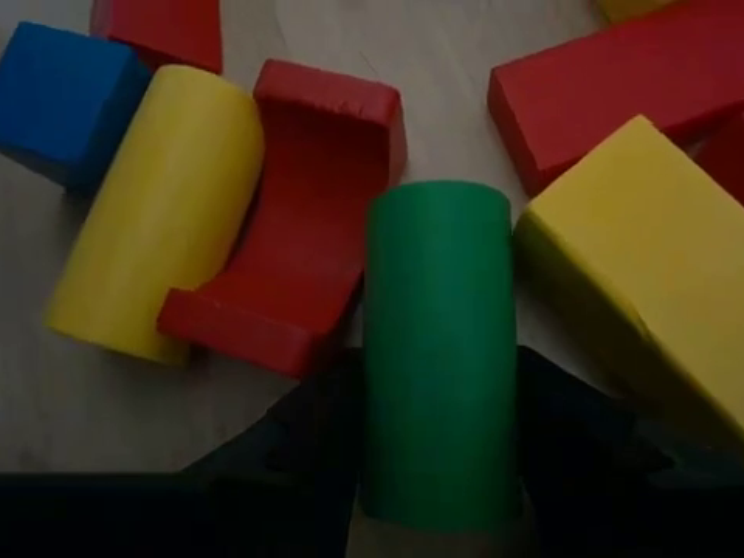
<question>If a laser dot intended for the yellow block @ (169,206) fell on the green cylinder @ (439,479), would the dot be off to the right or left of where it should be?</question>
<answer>right</answer>
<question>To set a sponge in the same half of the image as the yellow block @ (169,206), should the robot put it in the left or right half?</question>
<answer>left</answer>
